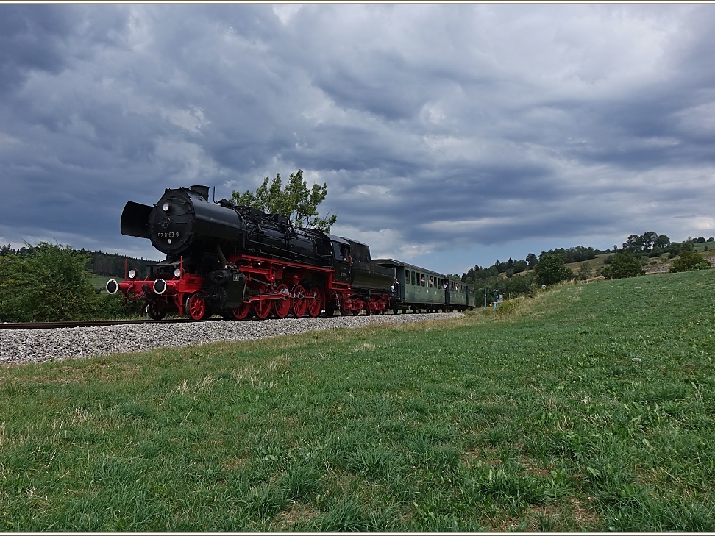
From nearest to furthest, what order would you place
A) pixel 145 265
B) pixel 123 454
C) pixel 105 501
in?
pixel 105 501, pixel 123 454, pixel 145 265

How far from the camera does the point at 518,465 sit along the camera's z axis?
11.5 ft

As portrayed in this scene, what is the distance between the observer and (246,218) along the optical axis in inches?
768

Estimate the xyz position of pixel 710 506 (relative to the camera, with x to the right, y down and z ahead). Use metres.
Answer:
(2.30, 1.56, 2.81)

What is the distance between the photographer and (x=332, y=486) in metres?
3.27

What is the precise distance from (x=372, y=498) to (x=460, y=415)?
2036mm

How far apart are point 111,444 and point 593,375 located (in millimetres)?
6319

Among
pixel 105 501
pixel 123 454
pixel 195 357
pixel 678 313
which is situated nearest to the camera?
pixel 105 501

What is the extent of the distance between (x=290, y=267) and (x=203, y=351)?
11176mm

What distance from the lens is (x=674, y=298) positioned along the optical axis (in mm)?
19283

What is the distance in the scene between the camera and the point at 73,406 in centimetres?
547

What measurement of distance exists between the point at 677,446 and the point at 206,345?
10.9m

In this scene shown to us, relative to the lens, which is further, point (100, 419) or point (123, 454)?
point (100, 419)

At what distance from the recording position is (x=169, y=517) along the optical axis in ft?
9.54

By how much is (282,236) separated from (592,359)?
640 inches

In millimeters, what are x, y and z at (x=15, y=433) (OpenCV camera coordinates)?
(-3449, 1668, 4319)

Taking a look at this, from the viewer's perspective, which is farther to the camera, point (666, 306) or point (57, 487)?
point (666, 306)

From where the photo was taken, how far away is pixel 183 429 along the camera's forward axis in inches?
180

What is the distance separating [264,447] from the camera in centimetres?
406

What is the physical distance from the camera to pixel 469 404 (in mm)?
5188

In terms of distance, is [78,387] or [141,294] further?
[141,294]

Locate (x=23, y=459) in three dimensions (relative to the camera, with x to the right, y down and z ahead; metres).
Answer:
(-2.88, 1.65, 3.69)

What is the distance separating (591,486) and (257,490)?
2461 mm
